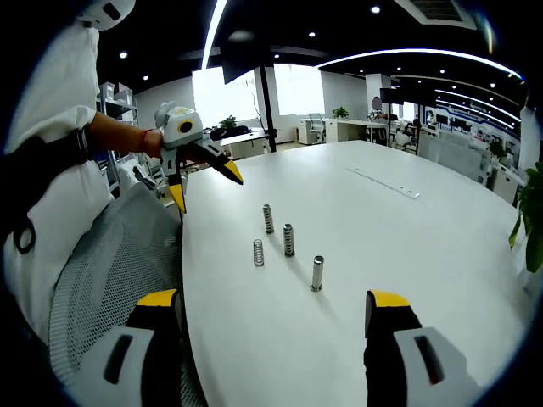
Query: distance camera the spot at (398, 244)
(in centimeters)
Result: 26.5 cm or so.
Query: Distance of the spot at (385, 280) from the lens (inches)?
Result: That's 8.3 in.
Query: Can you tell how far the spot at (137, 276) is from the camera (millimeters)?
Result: The depth is 205 mm.
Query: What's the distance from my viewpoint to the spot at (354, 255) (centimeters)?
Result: 26.6 cm from the camera.
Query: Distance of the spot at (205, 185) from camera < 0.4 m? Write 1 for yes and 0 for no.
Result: 0
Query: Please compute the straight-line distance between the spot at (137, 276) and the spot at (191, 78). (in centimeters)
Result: Roughly 497.2 cm in a straight line.
